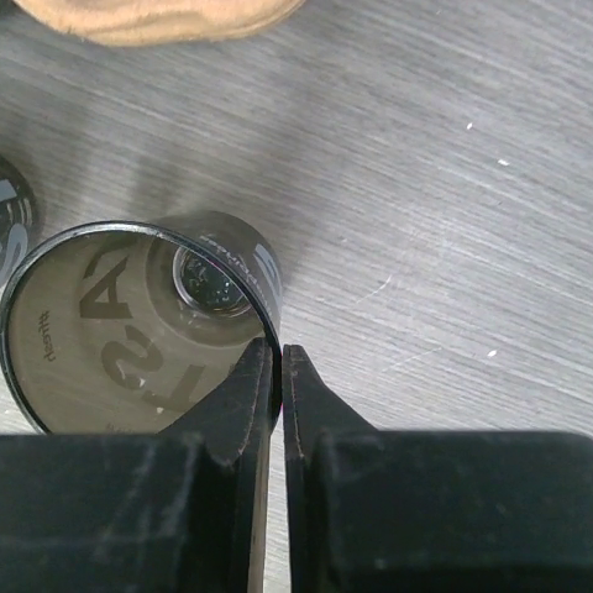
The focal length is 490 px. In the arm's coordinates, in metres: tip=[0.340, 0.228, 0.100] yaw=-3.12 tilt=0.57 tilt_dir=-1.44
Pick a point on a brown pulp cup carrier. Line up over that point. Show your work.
Brown pulp cup carrier: pixel (103, 21)
Where the gripper would land: (291, 279)
Gap right in the picture ~ -0.052 m
Gap up in the picture ~ 0.096 m
Picture right, in the arm's axes = (cos(yaw), sin(yaw)) = (cos(-3.12), sin(-3.12)) = (-1.000, -0.022)
Picture up, in the arm's axes = (-sin(yaw), cos(yaw)) = (0.022, -1.000)
Move = gap right * picture right + gap up * picture up = -0.052 * (-1.000, -0.022) + 0.096 * (0.022, -1.000) = (0.054, -0.095) m
Goal = tip + move = (0.340, 0.228) + (0.054, -0.095) = (0.394, 0.133) m
Distance to move = sqrt(0.054**2 + (-0.095)**2) = 0.109 m
Already lined up (within 0.02 m)? 0.109 >= 0.02, so no
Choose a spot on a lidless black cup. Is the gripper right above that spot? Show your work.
Lidless black cup: pixel (127, 318)
Where the gripper would land: (291, 279)
Gap right in the picture ~ -0.066 m
Gap up in the picture ~ -0.008 m
Picture right, in the arm's axes = (cos(yaw), sin(yaw)) = (cos(-3.12), sin(-3.12)) = (-1.000, -0.022)
Picture up, in the arm's axes = (-sin(yaw), cos(yaw)) = (0.022, -1.000)
Move = gap right * picture right + gap up * picture up = -0.066 * (-1.000, -0.022) + (-0.008) * (0.022, -1.000) = (0.066, 0.009) m
Goal = tip + move = (0.340, 0.228) + (0.066, 0.009) = (0.406, 0.237) m
Distance to move = sqrt(0.066**2 + 0.009**2) = 0.067 m
Lined up (within 0.02 m)? 0.067 >= 0.02, so no
